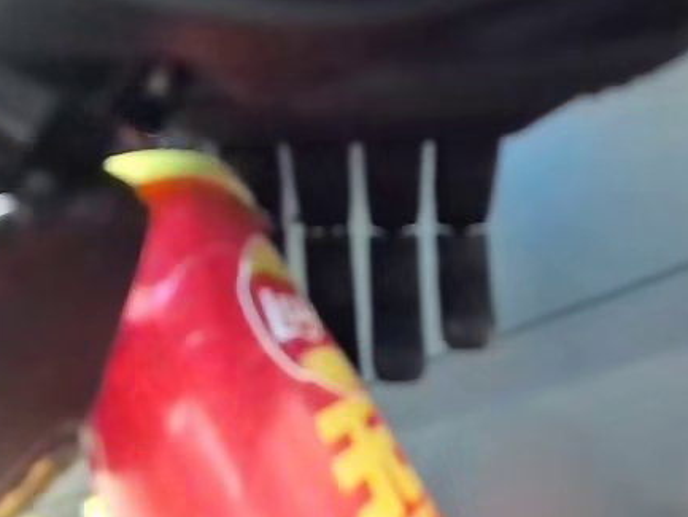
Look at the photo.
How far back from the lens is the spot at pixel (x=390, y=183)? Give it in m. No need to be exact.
The camera is 0.10 m from the spot at pixel (x=390, y=183).

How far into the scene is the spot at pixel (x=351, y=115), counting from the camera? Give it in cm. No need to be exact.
It's 7 cm away.

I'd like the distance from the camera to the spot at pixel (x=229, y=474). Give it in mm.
Roughly 72 mm from the viewpoint.

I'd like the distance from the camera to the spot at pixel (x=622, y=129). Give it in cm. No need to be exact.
About 28 cm.

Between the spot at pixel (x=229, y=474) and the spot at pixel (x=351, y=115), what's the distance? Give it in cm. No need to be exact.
Somewhere around 5 cm.

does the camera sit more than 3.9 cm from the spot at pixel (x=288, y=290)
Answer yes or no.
Yes.

